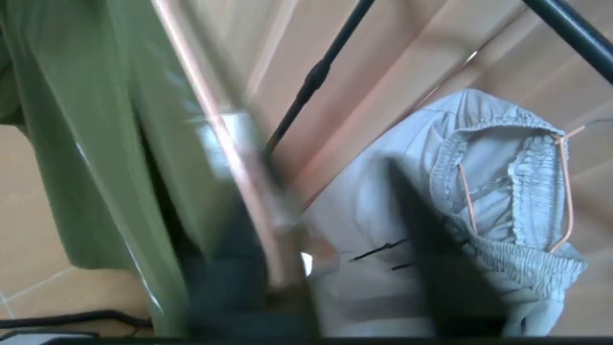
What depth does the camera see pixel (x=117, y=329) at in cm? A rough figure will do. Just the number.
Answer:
87
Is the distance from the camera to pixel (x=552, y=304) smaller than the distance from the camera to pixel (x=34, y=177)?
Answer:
yes
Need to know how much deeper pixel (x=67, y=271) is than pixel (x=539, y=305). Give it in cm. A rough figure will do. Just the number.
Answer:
61
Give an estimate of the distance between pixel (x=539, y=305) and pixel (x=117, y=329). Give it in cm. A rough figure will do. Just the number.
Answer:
100
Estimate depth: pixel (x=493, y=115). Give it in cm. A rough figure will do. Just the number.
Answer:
36
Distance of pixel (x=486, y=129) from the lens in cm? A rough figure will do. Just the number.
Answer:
37
